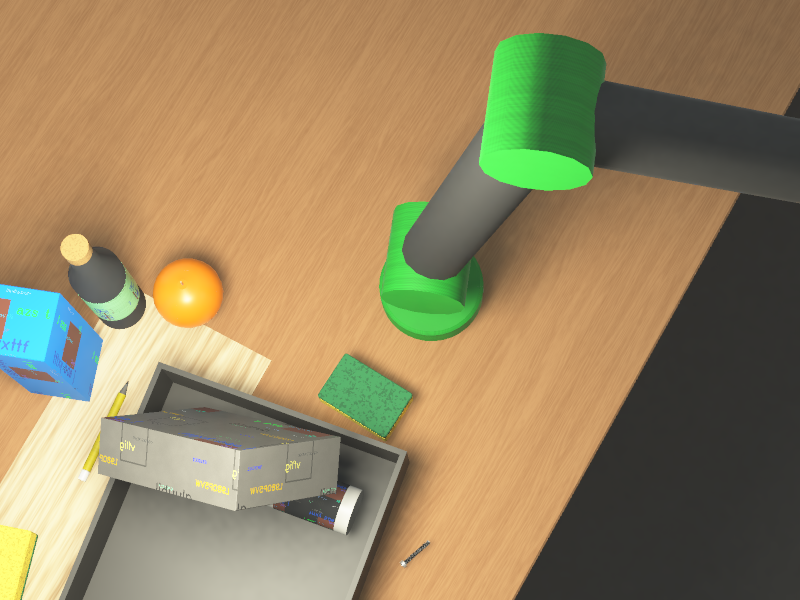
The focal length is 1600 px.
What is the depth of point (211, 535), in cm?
183.1
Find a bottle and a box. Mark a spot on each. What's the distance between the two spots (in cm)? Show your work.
Bottle: at (103, 283), depth ≈ 175.6 cm
Box: at (47, 344), depth ≈ 168.7 cm
Gap in the image plane ≈ 8.0 cm
Depth gap = 175.6 - 168.7 = 6.9 cm
Distance = sqrt(gap in the image plane^2 + depth gap^2) = sqrt(8.0^2 + 6.9^2) = 10.6 cm
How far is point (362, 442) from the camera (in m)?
1.787
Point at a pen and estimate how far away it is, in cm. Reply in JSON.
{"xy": [95, 447], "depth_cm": 185.6}
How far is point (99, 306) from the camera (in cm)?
180.4
